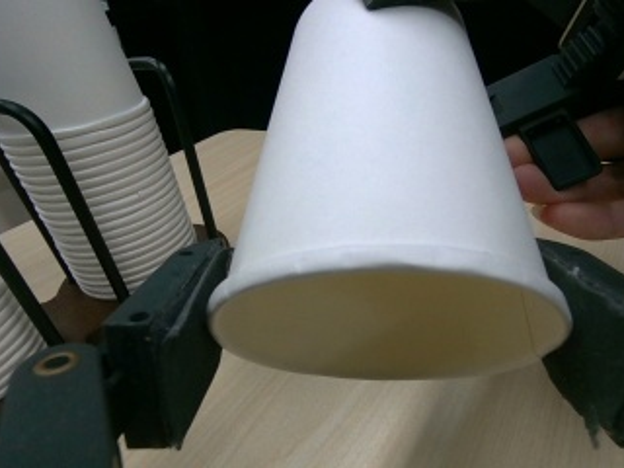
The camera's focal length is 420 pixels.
Which one is more in the foreground, point (322, 176) or point (597, 43)?
(A) point (597, 43)
(B) point (322, 176)

B

What is the depth value of point (129, 86)?
(A) 22 cm
(B) 13 cm

A

which of point (585, 281) and point (38, 75) does the camera see from farther away
(A) point (38, 75)
(B) point (585, 281)

A

From this vantage point, how far off is point (178, 375)?
(A) 33 cm
(B) 7 cm
(C) 3 cm
(D) 15 cm

B

